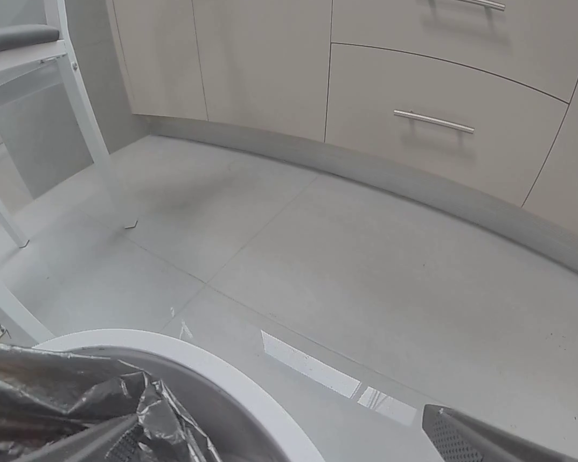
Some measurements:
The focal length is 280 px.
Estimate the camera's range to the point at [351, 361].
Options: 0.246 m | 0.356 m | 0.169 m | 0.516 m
0.356 m
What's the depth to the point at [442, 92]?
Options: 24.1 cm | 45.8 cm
45.8 cm
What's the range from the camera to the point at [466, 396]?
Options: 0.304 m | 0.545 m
0.304 m
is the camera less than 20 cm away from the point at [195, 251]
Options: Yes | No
No
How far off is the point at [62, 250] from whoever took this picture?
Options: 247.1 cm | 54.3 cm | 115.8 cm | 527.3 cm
54.3 cm
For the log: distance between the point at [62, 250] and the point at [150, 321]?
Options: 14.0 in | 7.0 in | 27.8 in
14.0 in
